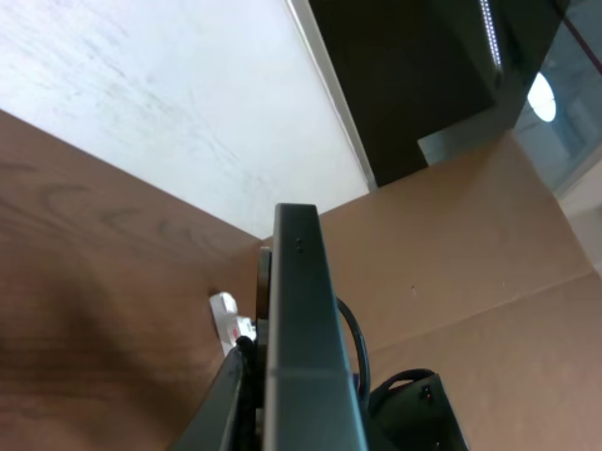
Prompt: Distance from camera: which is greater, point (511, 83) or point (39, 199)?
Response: point (511, 83)

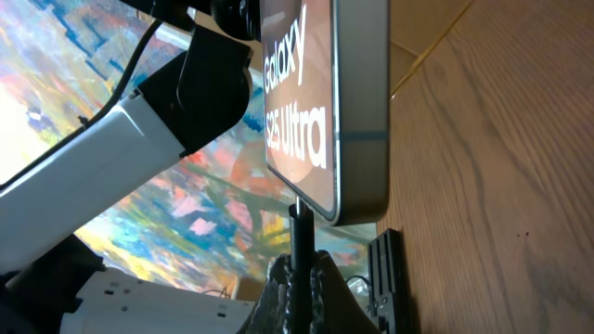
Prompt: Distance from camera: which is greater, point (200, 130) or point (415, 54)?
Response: point (415, 54)

